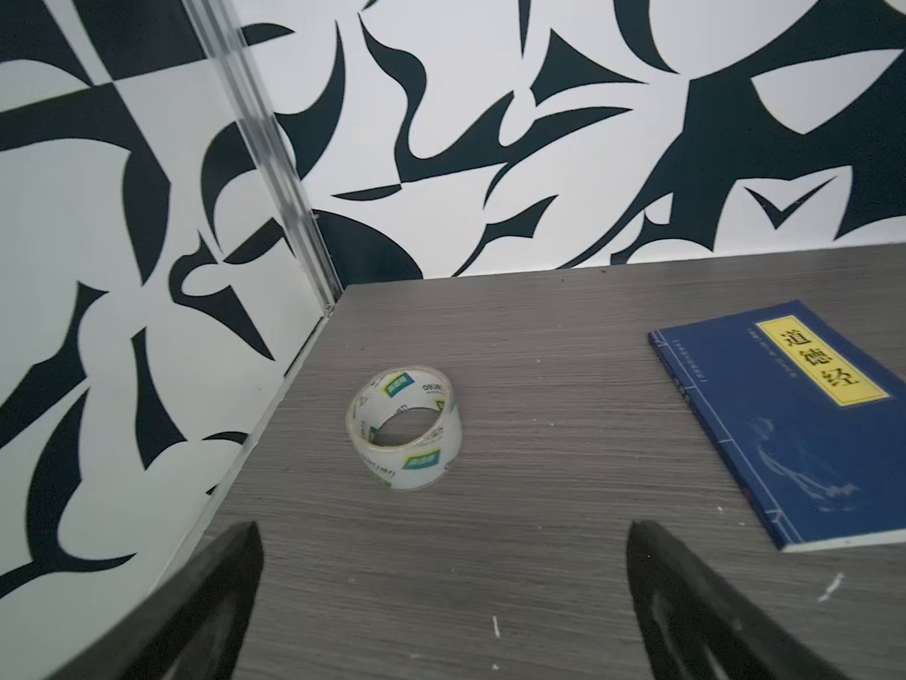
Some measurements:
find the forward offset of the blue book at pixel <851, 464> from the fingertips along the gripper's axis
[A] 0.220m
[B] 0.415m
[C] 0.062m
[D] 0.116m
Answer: D
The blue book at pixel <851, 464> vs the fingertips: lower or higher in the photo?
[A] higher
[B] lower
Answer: A
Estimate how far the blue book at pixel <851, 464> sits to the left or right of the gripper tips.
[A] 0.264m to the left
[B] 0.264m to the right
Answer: B
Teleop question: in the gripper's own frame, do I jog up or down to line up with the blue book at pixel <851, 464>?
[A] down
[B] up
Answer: A
